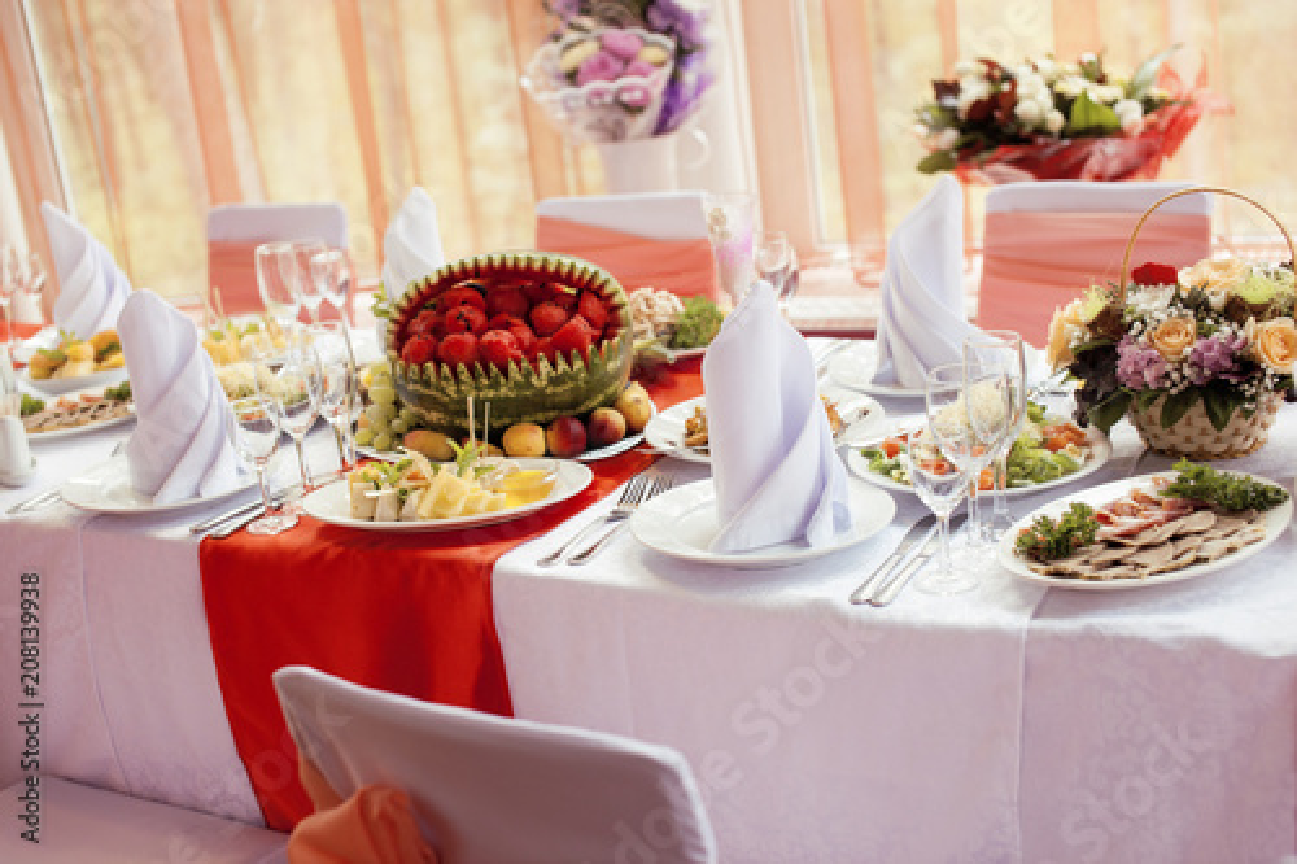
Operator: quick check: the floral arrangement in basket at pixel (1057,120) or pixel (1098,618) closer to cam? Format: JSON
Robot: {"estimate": "pixel (1098,618)"}
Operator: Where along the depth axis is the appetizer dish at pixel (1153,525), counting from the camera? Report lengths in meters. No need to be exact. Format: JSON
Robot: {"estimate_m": 2.0}
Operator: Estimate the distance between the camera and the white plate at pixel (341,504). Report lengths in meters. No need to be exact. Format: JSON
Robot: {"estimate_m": 2.4}
